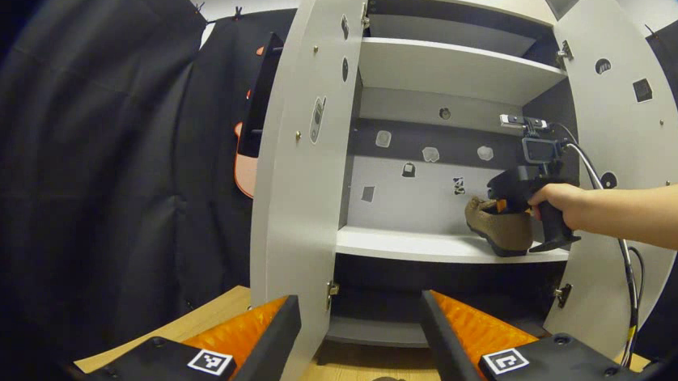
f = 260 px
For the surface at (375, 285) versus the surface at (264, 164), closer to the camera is the surface at (264, 164).
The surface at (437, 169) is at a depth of 26.0 inches.
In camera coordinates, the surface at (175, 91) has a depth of 34.1 inches.
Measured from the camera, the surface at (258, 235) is 6.7 inches away.
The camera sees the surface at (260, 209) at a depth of 6.8 inches.
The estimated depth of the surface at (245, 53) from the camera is 40.3 inches.
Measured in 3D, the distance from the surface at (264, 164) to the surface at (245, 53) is 46.6 inches.
